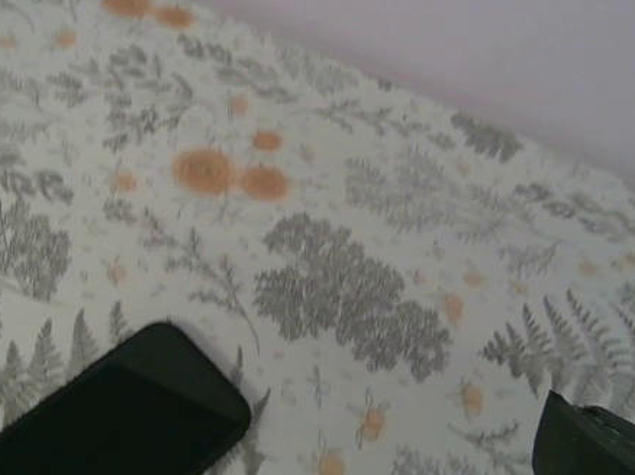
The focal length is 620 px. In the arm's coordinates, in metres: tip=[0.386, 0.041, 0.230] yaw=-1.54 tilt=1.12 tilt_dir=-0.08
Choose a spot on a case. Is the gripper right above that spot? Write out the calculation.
Case: pixel (96, 454)
Where the gripper would land: below the picture
Offset right in the picture ≈ -0.035 m
Offset up in the picture ≈ 0.063 m
Picture right, in the arm's axes = (cos(yaw), sin(yaw)) = (cos(-1.54), sin(-1.54)) = (0.031, -1.000)
Picture up, in the arm's axes = (-sin(yaw), cos(yaw)) = (1.000, 0.031)
Move = offset right × picture right + offset up × picture up = -0.035 × (0.031, -1.000) + 0.063 × (1.000, 0.031) = (0.062, 0.037) m
New position = tip + move = (0.386, 0.041) + (0.062, 0.037) = (0.448, 0.078) m
Distance to move = √(0.062² + 0.037²) = 0.072 m
Lined up (within 0.02 m)? 0.072 ≥ 0.02, so no
